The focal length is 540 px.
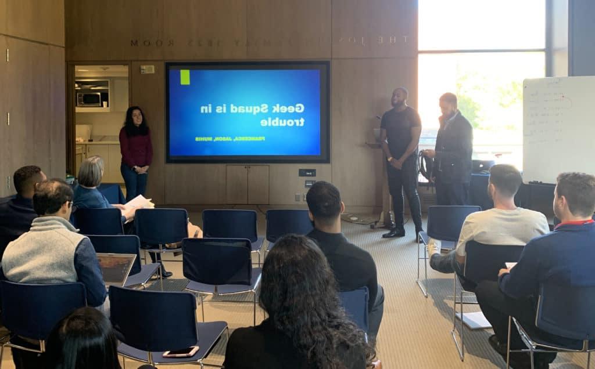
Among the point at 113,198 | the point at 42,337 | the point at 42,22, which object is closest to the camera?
the point at 42,337

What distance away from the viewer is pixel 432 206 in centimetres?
453

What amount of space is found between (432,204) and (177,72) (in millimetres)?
4755

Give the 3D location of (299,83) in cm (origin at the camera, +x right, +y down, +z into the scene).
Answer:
(3, -165, 885)

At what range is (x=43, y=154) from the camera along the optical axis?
25.2ft

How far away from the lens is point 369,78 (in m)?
8.83

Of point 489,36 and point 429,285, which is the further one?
point 489,36

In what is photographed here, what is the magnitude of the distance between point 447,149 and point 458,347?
2.92m

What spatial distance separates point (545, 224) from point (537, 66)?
6455mm

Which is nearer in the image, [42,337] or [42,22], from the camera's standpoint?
[42,337]

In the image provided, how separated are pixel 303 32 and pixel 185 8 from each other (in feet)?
6.55

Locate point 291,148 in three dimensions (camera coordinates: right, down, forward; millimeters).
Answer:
(-91, -588, 8938)

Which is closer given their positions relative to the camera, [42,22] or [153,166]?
[42,22]

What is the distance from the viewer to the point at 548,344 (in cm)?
268

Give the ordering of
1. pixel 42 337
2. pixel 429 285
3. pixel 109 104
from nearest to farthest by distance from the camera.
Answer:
pixel 42 337 < pixel 429 285 < pixel 109 104

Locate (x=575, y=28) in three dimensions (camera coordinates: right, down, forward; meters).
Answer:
(4.12, -2.32, 8.06)

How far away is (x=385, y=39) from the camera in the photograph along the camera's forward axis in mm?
8781

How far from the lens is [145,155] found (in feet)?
27.9

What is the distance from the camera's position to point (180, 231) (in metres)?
4.61

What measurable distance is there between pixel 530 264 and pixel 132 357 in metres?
1.92

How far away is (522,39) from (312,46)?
3.42 m

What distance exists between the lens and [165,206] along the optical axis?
9.02 m

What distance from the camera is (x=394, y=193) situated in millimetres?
7062
